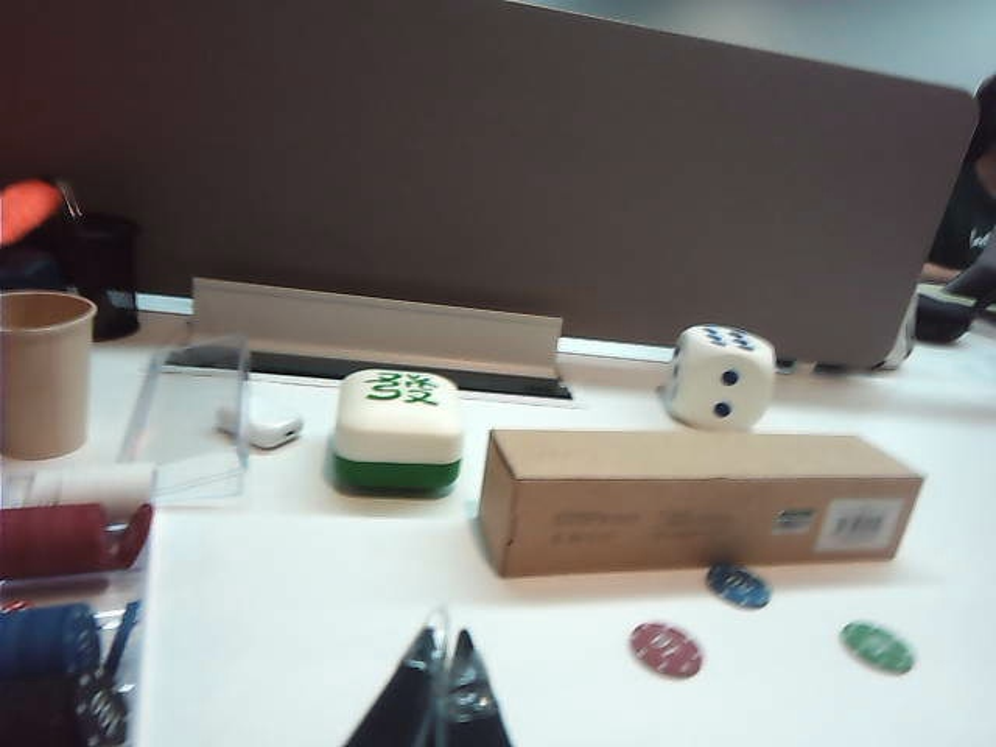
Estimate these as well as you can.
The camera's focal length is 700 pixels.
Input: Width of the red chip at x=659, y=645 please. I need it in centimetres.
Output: 3.8 centimetres
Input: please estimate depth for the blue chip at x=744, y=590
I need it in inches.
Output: 17.2 inches
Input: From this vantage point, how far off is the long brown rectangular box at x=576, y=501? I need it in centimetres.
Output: 40.9 centimetres
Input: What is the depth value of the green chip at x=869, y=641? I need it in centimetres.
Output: 40.8 centimetres
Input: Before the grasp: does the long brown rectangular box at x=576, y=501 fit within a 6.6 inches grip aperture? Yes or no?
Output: yes
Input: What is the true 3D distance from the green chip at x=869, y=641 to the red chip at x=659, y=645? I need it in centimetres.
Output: 13.0 centimetres
